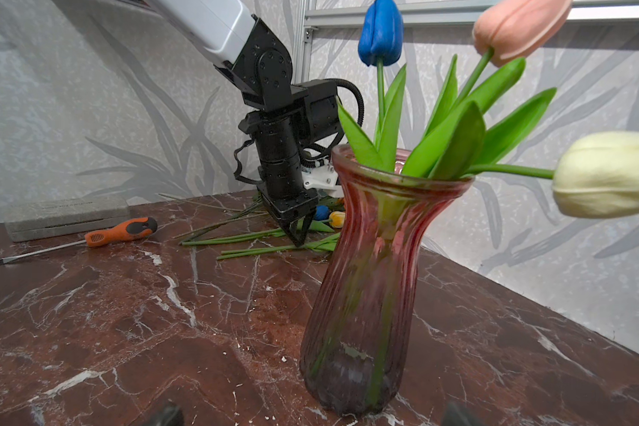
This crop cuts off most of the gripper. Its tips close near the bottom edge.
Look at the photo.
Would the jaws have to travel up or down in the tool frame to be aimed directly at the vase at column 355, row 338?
Move down.
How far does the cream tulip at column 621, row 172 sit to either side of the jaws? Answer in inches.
Maybe 5.0 in to the right.
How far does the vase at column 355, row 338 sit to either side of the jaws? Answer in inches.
Maybe 1.6 in to the right.
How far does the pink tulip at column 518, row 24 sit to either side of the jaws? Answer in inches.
Maybe 4.5 in to the right.
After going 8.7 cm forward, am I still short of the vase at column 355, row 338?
yes
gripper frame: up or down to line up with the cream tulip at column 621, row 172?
The gripper should go up.
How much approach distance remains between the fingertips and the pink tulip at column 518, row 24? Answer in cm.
It's 12.6 cm.
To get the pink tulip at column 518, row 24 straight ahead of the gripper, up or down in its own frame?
It's up.
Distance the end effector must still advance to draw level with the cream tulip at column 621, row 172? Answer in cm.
I'd say 5.5 cm.
